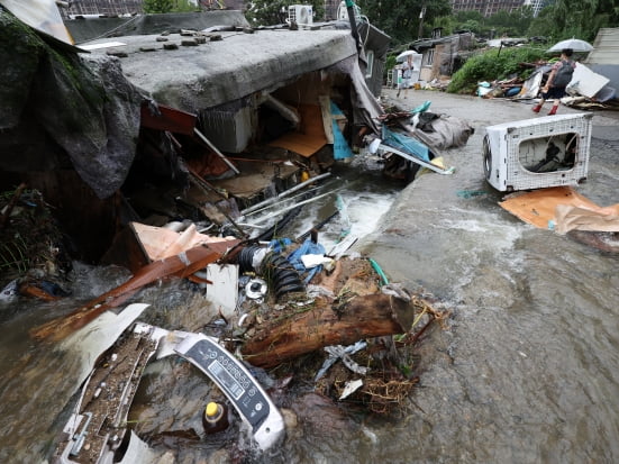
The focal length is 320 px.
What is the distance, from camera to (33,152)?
2750 millimetres

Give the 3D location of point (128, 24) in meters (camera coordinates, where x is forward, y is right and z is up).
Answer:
(8.23, -4.77, 5.47)

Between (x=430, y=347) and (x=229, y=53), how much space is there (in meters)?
5.05

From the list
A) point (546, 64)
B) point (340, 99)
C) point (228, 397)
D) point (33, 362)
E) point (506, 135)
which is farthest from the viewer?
point (546, 64)

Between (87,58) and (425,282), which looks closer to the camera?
(87,58)

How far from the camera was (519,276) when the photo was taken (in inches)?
139

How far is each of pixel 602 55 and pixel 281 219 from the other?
47.0 feet

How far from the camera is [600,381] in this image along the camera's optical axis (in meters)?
2.42

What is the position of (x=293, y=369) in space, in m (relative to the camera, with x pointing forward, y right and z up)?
(2.50, -0.13, -1.09)

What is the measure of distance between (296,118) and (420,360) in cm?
737

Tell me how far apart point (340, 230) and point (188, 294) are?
3.38m

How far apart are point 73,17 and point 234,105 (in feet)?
24.9

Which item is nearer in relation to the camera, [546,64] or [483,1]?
[546,64]

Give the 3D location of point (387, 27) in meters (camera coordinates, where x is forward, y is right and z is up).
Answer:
(27.04, 6.57, 17.39)

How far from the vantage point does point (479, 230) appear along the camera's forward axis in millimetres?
4534

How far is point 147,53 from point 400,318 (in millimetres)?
5158

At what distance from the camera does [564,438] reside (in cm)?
206

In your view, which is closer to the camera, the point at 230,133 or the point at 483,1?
the point at 230,133

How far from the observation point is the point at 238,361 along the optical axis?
238 centimetres

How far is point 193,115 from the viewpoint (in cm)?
381

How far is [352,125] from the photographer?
8.27m

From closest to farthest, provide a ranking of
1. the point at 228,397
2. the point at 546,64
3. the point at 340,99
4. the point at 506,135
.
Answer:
the point at 228,397 → the point at 506,135 → the point at 340,99 → the point at 546,64

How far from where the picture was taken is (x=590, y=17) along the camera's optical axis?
14.6 meters
